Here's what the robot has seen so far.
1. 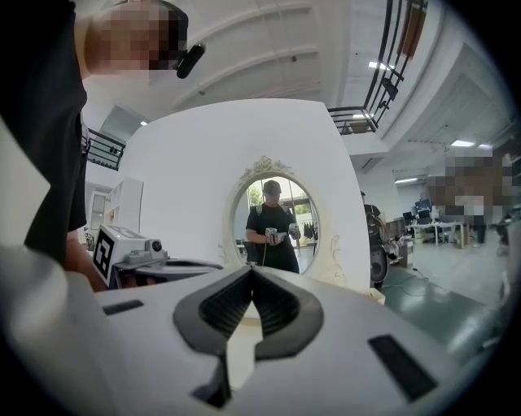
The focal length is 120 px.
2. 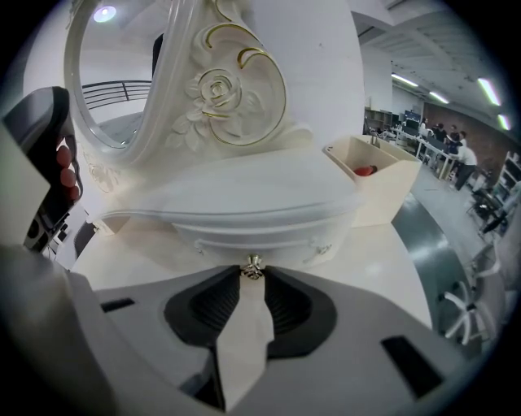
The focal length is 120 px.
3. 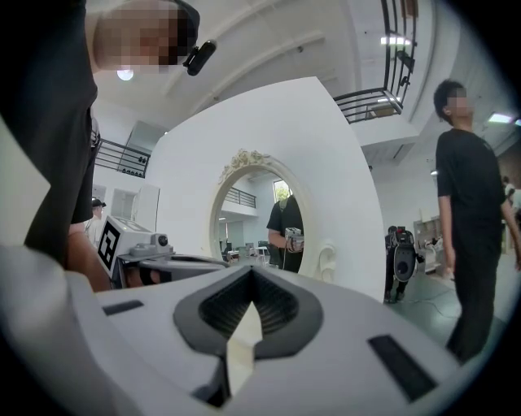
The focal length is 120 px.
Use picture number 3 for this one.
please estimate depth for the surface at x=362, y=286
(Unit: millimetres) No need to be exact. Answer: approx. 278mm
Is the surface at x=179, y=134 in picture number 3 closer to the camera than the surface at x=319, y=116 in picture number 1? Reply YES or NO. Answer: NO
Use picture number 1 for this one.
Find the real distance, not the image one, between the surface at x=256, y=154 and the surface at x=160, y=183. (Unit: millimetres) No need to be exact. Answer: approx. 982mm
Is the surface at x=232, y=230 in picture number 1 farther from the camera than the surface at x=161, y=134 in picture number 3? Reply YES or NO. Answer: NO
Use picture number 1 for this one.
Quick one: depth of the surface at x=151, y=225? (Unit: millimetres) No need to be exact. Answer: approx. 964mm
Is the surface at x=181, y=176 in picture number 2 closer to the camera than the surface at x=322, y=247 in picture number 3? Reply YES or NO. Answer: YES
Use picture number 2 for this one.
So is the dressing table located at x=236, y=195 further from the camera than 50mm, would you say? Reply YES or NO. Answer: YES
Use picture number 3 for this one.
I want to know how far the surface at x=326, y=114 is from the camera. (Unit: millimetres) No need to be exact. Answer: approx. 414mm
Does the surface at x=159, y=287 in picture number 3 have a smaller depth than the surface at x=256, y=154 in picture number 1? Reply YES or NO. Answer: YES
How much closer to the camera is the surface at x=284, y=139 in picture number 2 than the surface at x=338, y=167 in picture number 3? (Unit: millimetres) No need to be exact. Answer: 206mm
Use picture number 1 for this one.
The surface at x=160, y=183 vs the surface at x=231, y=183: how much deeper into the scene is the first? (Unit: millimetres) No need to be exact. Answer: approx. 265mm
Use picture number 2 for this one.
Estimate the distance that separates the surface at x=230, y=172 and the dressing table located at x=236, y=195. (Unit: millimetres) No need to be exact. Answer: approx. 55mm
